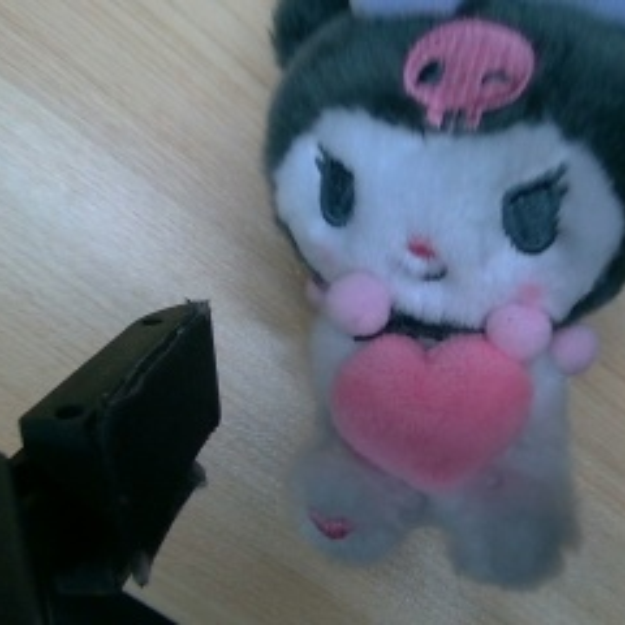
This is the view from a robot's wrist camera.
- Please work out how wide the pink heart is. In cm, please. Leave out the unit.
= 2.8
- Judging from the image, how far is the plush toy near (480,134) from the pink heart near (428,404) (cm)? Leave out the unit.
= 4.1
